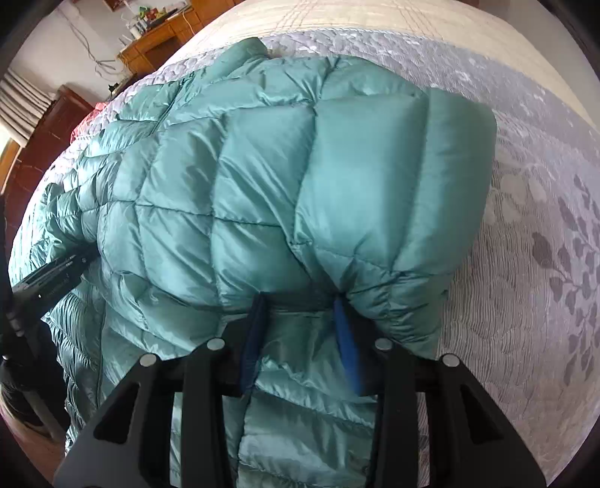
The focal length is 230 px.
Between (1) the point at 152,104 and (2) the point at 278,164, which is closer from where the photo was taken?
(2) the point at 278,164

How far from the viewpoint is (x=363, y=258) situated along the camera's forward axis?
91 millimetres

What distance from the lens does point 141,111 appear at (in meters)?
0.186

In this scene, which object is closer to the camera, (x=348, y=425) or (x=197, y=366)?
(x=197, y=366)

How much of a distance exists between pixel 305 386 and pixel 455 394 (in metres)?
0.072

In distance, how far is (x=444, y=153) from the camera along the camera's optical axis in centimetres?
7.0

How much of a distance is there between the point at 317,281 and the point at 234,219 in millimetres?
49

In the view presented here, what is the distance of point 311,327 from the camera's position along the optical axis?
0.345ft

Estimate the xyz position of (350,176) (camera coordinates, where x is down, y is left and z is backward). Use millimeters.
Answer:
(-27, -19, -86)

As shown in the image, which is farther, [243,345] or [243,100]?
[243,100]

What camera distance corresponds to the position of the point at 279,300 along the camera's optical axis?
0.360 feet

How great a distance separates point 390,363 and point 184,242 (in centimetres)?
10.9

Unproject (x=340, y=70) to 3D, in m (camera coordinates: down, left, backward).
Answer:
(-0.120, -0.027, -0.122)

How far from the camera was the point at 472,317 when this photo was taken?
0.099 metres

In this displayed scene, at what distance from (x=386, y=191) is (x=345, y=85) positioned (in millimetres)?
92

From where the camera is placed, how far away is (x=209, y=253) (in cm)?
10.9

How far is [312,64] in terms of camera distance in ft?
0.422
